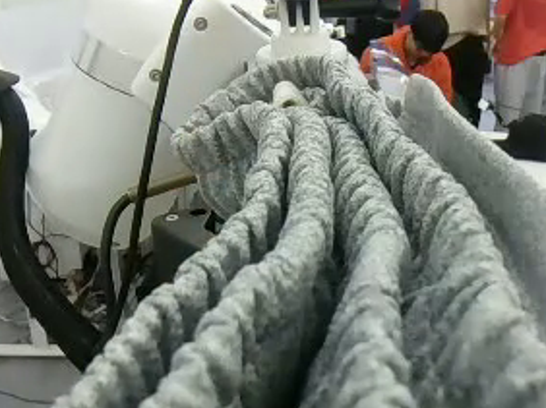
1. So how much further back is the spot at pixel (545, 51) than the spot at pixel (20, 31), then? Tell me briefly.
Roughly 2.1 feet.
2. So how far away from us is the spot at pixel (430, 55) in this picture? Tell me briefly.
Looks like 11.3 feet.
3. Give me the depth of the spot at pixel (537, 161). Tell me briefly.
6.2 feet, roughly.
